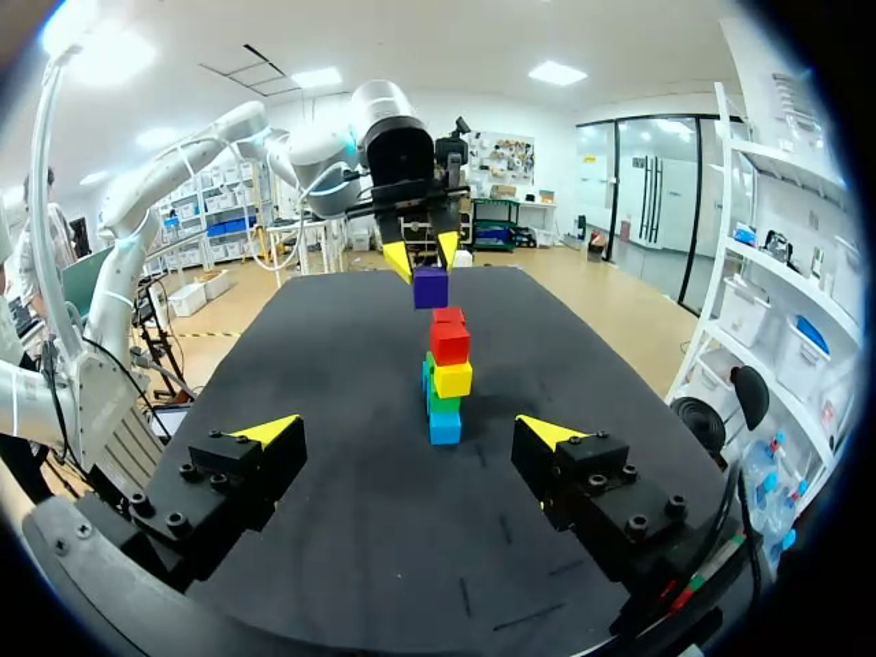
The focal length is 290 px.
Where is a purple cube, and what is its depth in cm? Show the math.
Location: (430, 279)
Edges: (431, 267), (431, 308)
Apparent size = 308 - 267 = 41 px
Real size ≈ 3.6 cm
Depth = focal length * real size / apparent size = 290 * 3.6 / 41 = 25.5 cm
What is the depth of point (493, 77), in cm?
287.6
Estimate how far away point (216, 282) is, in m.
2.654
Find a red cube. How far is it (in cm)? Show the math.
Location: (452, 341)
Edges: (451, 323), (451, 364)
Apparent size = 364 - 323 = 41 px
Real size ≈ 3.8 cm
Depth = focal length * real size / apparent size = 290 * 3.8 / 41 = 26.9 cm
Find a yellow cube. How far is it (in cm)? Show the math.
Location: (452, 379)
Edges: (434, 383), (470, 378)
Apparent size = sqrt((470 - 434)^2 + (383 - 378)^2) = 36 px
Real size ≈ 3.4 cm
Depth = focal length * real size / apparent size = 290 * 3.4 / 36 = 27.4 cm
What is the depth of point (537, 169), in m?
4.072
